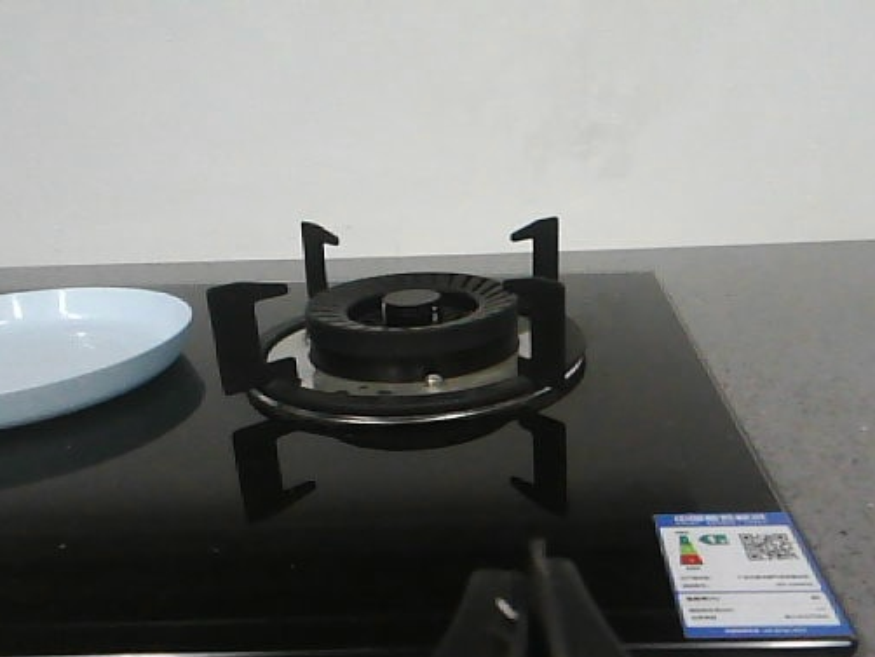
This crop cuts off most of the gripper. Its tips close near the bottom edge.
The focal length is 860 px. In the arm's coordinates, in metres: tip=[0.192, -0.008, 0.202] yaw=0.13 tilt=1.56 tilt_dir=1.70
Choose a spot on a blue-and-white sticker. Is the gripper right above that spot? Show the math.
Blue-and-white sticker: at (748, 572)
Where the gripper would land: below the picture
Gap right in the picture ≈ 0.063 m
Gap up in the picture ≈ 0.129 m
Picture right, in the arm's axes = (cos(yaw), sin(yaw)) = (cos(0.13), sin(0.13)) = (0.992, 0.130)
Picture up, in the arm's axes = (-sin(yaw), cos(yaw)) = (-0.130, 0.992)
Move = gap right · picture right + gap up · picture up = 0.063 · (0.992, 0.130) + 0.129 · (-0.130, 0.992) = (0.046, 0.136) m
Target = tip + move = (0.192, -0.008) + (0.046, 0.136) = (0.238, 0.128) m
Distance to move = √(0.046² + 0.136²) = 0.144 m
Lined up (within 0.02 m)? 0.144 ≥ 0.02, so no
